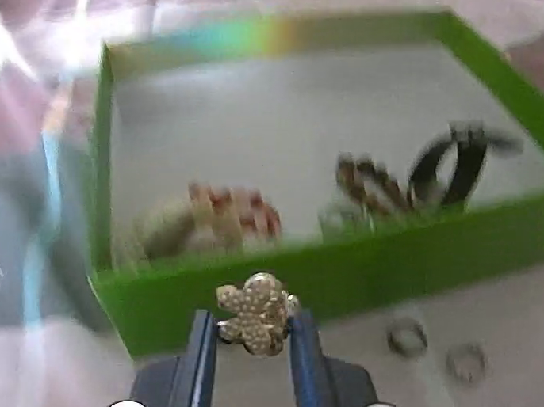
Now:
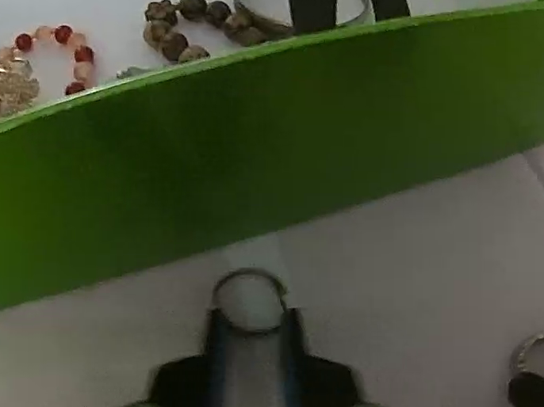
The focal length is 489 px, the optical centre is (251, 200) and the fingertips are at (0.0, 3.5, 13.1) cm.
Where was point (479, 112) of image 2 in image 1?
[524, 238]
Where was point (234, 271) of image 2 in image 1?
[397, 320]
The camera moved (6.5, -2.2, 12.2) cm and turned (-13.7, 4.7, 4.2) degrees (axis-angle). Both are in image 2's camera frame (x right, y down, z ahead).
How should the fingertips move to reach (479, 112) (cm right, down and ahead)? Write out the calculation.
Same point in image 1: (524, 238)
Lens distortion: too large to triangulate
Depth: about 12.3 cm
Right of the camera: about 6.3 cm
Down from the camera: about -2.4 cm
Offset = (right, down, depth) - fingertips = (6.3, -2.4, 12.3) - (0.0, 3.5, 13.1) = (6.3, -5.9, -0.8) cm
If I closed now, would that point be between the fingertips? no
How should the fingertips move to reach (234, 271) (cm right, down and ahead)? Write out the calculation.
Same point in image 1: (397, 320)
Lens distortion: too large to triangulate
Depth: about 14.0 cm
Right of the camera = (x - centre x) * depth / focal length = (234 - 251) * 14.0 / 489 = -0.5 cm
Down from the camera = (y - centre y) * depth / focal length = (271 - 200) * 14.0 / 489 = 2.0 cm
Offset = (right, down, depth) - fingertips = (-0.5, 2.0, 14.0) - (0.0, 3.5, 13.1) = (-0.5, -1.5, 0.9) cm
If I closed now, would that point be between the fingertips? maybe
